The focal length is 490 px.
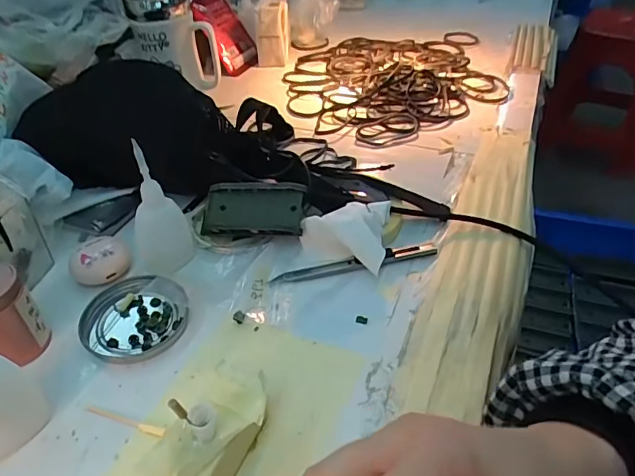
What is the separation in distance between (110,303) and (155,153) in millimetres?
157

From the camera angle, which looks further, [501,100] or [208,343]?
[501,100]

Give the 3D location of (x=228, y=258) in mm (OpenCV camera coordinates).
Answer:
(-74, 18, 404)

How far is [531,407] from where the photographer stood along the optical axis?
10.31 inches

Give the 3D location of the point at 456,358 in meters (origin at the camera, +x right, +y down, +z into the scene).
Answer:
(0.092, 0.080, 0.331)

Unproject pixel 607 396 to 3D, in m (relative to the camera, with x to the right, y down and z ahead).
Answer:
(0.128, 0.070, 0.223)

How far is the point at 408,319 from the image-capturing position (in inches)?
14.24

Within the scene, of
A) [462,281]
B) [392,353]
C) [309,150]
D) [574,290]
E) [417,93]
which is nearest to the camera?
[392,353]

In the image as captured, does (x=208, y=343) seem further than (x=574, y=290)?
No

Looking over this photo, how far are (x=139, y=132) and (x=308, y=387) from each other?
0.293 meters

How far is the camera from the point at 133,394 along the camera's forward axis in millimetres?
317

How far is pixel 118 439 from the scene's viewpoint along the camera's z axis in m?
0.293

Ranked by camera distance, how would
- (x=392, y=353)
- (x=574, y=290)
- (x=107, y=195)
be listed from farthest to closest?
(x=574, y=290)
(x=107, y=195)
(x=392, y=353)

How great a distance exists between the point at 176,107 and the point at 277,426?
1.018ft

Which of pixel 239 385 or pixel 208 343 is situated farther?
pixel 208 343

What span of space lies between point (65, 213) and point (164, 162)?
10.5cm

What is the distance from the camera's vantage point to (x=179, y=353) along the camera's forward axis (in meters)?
0.339

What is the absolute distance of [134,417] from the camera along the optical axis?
0.303 metres

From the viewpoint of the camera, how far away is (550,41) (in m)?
0.776

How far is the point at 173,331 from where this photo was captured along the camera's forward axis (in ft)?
1.163

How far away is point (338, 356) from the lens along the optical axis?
1.111 ft

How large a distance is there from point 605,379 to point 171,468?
211mm

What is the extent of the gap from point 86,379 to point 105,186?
0.747ft
